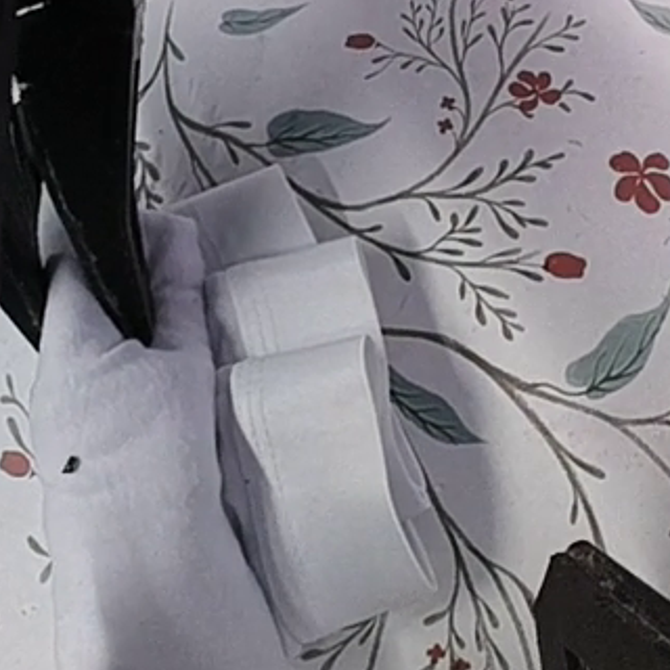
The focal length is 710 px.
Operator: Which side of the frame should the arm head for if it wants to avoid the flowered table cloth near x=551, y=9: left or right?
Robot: left
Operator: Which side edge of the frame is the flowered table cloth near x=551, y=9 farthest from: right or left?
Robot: left
